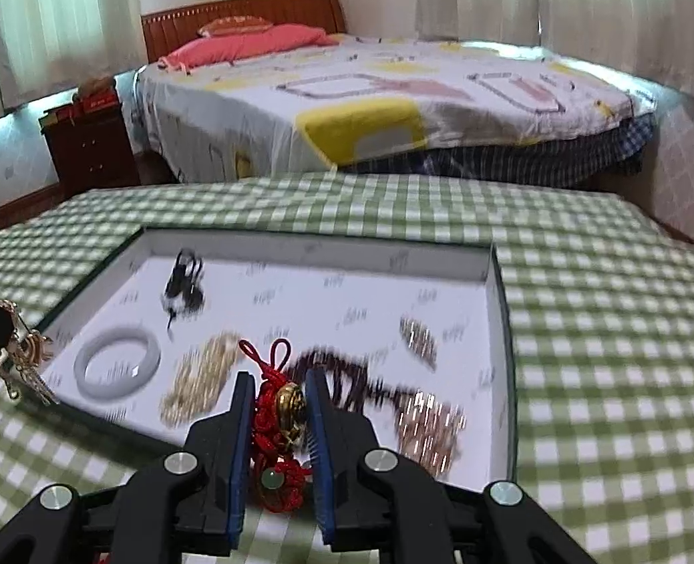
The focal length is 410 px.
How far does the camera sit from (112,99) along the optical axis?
174.2 cm

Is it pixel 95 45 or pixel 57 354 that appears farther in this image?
pixel 95 45

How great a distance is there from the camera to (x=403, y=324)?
29.2 cm

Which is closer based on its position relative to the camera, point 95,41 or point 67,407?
point 67,407

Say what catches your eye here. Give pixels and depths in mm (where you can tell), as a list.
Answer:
- pearl strand (200, 375)
- gold bell (286, 418): 111 mm
- white bangle (117, 369)

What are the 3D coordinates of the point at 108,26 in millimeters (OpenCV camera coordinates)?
(-1291, -1494, 1709)

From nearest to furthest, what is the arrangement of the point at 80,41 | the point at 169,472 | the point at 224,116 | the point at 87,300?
1. the point at 169,472
2. the point at 87,300
3. the point at 224,116
4. the point at 80,41

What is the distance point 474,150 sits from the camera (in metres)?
0.72

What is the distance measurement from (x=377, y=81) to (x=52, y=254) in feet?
2.31

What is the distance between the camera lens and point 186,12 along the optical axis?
77.13 inches

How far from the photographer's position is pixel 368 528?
0.205ft

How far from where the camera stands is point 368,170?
2.054 ft

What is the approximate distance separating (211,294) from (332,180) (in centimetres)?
27.9

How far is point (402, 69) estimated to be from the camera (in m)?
0.97

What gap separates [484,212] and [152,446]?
38.0 centimetres

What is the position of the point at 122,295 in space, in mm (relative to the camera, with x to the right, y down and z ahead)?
(-204, 13, 335)

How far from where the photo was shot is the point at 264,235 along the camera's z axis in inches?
13.86

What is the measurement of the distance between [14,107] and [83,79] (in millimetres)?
446
